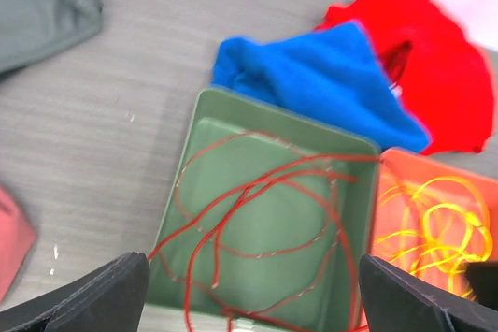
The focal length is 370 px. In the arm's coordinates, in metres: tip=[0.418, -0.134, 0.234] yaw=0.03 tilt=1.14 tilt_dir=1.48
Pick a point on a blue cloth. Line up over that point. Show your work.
Blue cloth: pixel (317, 78)
Spot straight below the gripper: (195, 290)
Gap right in the image ≈ 0.101 m
Gap up in the image ≈ 0.202 m
Image right, in the arm's axes = (cos(yaw), sin(yaw)) = (cos(0.03), sin(0.03)) = (1.000, 0.030)
Image up, in the arm's axes = (-sin(yaw), cos(yaw)) = (-0.030, 1.000)
Move = gap right × image right + gap up × image up = 0.101 × (1.000, 0.030) + 0.202 × (-0.030, 1.000) = (0.095, 0.205) m
New position = tip + move = (0.418, -0.134) + (0.095, 0.205) = (0.513, 0.071) m
Length of the move = √(0.095² + 0.205²) = 0.226 m
Lined up to begin with (within 0.02 m)? 0.226 ≥ 0.02, so no
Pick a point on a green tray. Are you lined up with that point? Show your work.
Green tray: pixel (284, 124)
Spot straight below the gripper: (195, 290)
Gap right in the image ≈ 0.074 m
Gap up in the image ≈ 0.158 m
Image right, in the arm's axes = (cos(yaw), sin(yaw)) = (cos(0.03), sin(0.03)) = (1.000, 0.030)
Image up, in the arm's axes = (-sin(yaw), cos(yaw)) = (-0.030, 1.000)
Move = gap right × image right + gap up × image up = 0.074 × (1.000, 0.030) + 0.158 × (-0.030, 1.000) = (0.069, 0.160) m
New position = tip + move = (0.418, -0.134) + (0.069, 0.160) = (0.487, 0.026) m
Length of the move = √(0.069² + 0.160²) = 0.174 m
Lined up (within 0.02 m)? 0.174 ≥ 0.02, so no
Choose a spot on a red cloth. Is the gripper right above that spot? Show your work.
Red cloth: pixel (439, 68)
Spot straight below the gripper: (195, 290)
Gap right in the image ≈ 0.245 m
Gap up in the image ≈ 0.238 m
Image right, in the arm's axes = (cos(yaw), sin(yaw)) = (cos(0.03), sin(0.03)) = (1.000, 0.030)
Image up, in the arm's axes = (-sin(yaw), cos(yaw)) = (-0.030, 1.000)
Move = gap right × image right + gap up × image up = 0.245 × (1.000, 0.030) + 0.238 × (-0.030, 1.000) = (0.238, 0.245) m
New position = tip + move = (0.418, -0.134) + (0.238, 0.245) = (0.656, 0.111) m
Length of the move = √(0.238² + 0.245²) = 0.342 m
Lined up (within 0.02 m)? 0.342 ≥ 0.02, so no
